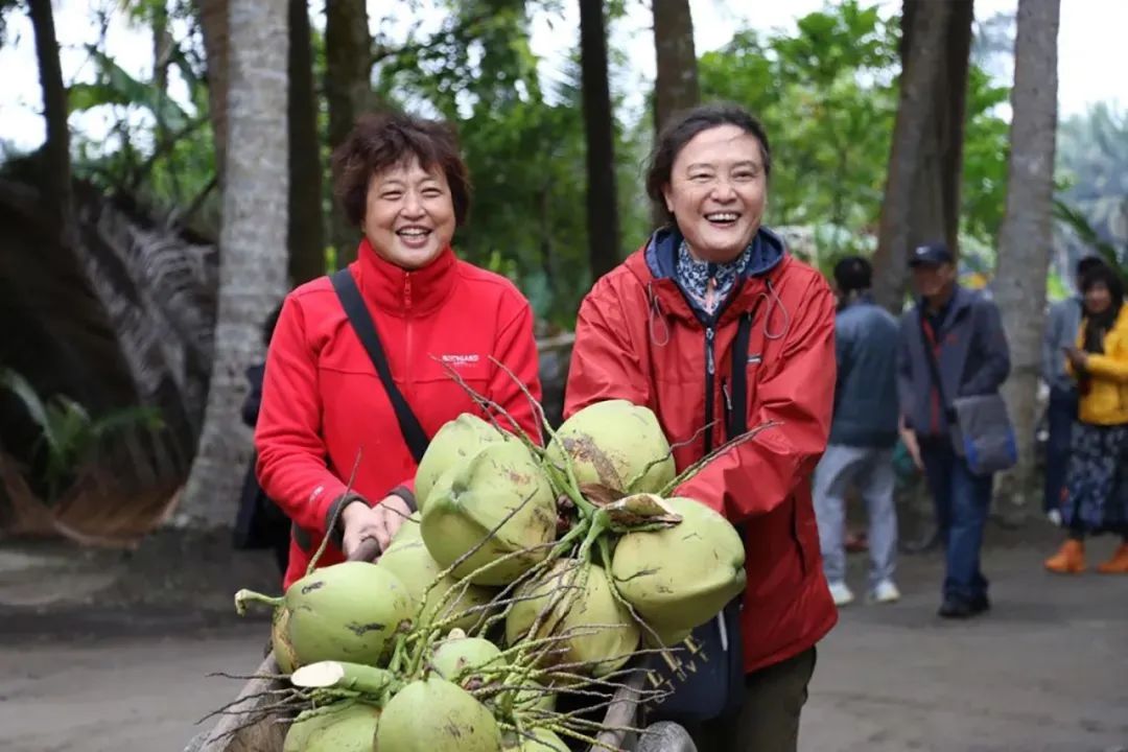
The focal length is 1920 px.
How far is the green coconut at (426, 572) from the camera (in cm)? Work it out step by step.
Opposite edges: (391, 542), (477, 626)
Actual span ≈ 20.4 cm
Span in the image = √((477 - 391)² + (626 - 542)²) = 120 px
Distance from the camera = focal length · actual span / span in the image = 1920 · 20.4 / 120 = 326.4 cm
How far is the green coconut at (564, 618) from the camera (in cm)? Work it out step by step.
Opposite edges: (505, 629), (639, 630)
Actual span ≈ 22.1 cm
Span in the image = √((639 - 505)² + (630 - 629)²) = 134 px
Distance from the camera = focal length · actual span / span in the image = 1920 · 22.1 / 134 = 316.7 cm
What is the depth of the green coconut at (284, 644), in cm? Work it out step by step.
Opposite edges: (277, 608), (288, 675)
Actual span ≈ 11.0 cm
Span in the image = √((288 - 277)² + (675 - 608)²) = 68 px
Distance from the camera = focal length · actual span / span in the image = 1920 · 11.0 / 68 = 310.6 cm
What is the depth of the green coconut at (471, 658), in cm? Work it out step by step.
Opposite edges: (446, 680), (486, 639)
Actual span ≈ 8.7 cm
Span in the image = √((486 - 446)² + (680 - 639)²) = 57 px
Distance from the camera = focal length · actual span / span in the image = 1920 · 8.7 / 57 = 293.1 cm
